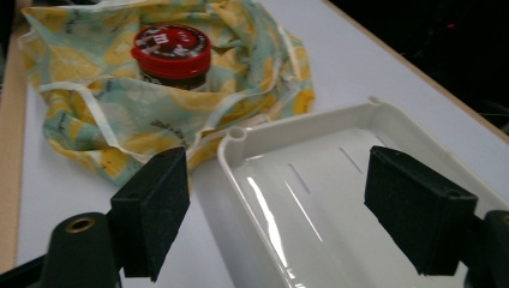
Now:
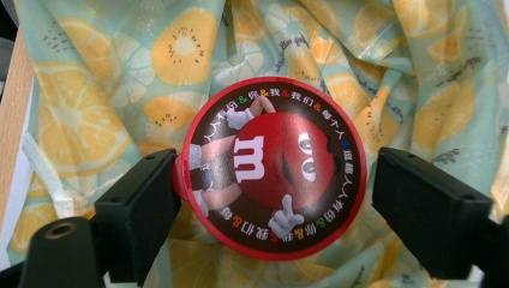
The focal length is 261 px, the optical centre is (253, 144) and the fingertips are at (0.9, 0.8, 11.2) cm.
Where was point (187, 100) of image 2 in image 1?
[130, 67]
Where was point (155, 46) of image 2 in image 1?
[105, 54]
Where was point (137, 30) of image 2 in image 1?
[93, 49]
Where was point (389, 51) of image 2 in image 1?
[230, 39]
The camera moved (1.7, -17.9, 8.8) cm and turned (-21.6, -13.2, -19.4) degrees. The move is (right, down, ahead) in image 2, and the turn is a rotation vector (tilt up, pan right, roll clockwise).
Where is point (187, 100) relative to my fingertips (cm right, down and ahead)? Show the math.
Same point in image 1: (130, 67)
Lens distortion: small
Corrected for the turn = (130, 67) rotated by (21.6, 13.2, 19.4) degrees = (232, -83)
Shift in y = -83 − 100 = -183 px
Pixels from centre = -83 − 144 = -227 px
Depth = (focal length × move down − pixels from centre × move ahead) / shift = (261 × (-17.9) − (-227) × 8.8) / (-183) = (-4671.9 − (-1997.6)) / (-183) = -2674.3 / (-183) = 14.6 cm
Right of the camera = (x − centre x) × depth / focal length = (187 − 253) × 14.6 / 261 = -3.7 cm
Down from the camera = (y − centre y) × depth / focal length = (100 − 144) × 14.6 / 261 = -2.5 cm
Offset = (right, down, depth) − fingertips = (-3.7, -2.5, 14.6) − (0.9, 0.8, 11.2) = (-4.6, -3.3, 3.4) cm
Would closing now pinch that exact spot? no
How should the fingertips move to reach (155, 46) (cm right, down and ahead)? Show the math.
Same point in image 1: (105, 54)
Lens distortion: small
Corrected for the turn = (105, 54) rotated by (21.6, 13.2, 19.4) degrees = (209, -108)
Shift in y = -108 − 46 = -154 px
Pixels from centre = -108 − 144 = -252 px
Depth = (focal length × move down − pixels from centre × move ahead) / shift = (261 × (-17.9) − (-252) × 8.8) / (-154) = (-4671.9 − (-2217.6)) / (-154) = -2454.3 / (-154) = 15.9 cm
Right of the camera = (x − centre x) × depth / focal length = (155 − 253) × 15.9 / 261 = -6.0 cm
Down from the camera = (y − centre y) × depth / focal length = (46 − 144) × 15.9 / 261 = -6.0 cm
Offset = (right, down, depth) − fingertips = (-6.0, -6.0, 15.9) − (0.9, 0.8, 11.2) = (-6.9, -6.8, 4.7) cm
Would closing now pinch that exact spot? no
